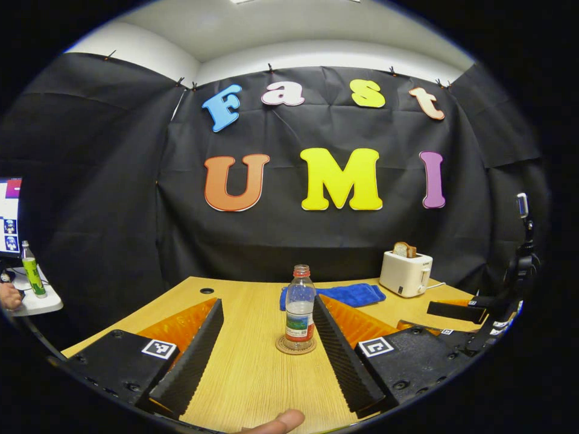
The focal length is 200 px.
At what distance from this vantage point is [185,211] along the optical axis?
71.0 cm

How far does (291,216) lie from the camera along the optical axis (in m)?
0.710

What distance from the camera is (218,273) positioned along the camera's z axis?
720 mm

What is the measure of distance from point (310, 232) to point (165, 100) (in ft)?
3.579

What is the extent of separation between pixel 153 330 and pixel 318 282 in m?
0.713

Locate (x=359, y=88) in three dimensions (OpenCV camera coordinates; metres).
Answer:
(0.401, -0.787, 0.759)

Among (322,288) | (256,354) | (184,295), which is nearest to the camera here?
(256,354)

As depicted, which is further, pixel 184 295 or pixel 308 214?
pixel 308 214

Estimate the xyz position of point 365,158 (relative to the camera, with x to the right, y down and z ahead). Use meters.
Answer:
(0.321, -0.275, 0.724)

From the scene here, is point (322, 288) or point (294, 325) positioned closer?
point (294, 325)

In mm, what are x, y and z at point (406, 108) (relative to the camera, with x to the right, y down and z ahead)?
(645, -652, 720)

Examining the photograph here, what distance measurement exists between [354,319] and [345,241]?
24.54 inches

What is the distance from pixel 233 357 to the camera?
10.02 inches

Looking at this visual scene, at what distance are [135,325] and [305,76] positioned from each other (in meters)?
1.392

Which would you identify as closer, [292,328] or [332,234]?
[292,328]

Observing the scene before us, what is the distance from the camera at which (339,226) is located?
708mm

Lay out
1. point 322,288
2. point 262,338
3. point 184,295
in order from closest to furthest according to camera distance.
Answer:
point 262,338 → point 184,295 → point 322,288

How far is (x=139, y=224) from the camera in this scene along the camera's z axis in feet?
1.962

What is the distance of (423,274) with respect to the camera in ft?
1.636

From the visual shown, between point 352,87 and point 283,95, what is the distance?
0.383 metres

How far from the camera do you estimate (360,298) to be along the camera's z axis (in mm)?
525

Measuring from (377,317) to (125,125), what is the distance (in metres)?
1.233

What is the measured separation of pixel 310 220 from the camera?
2.324 feet
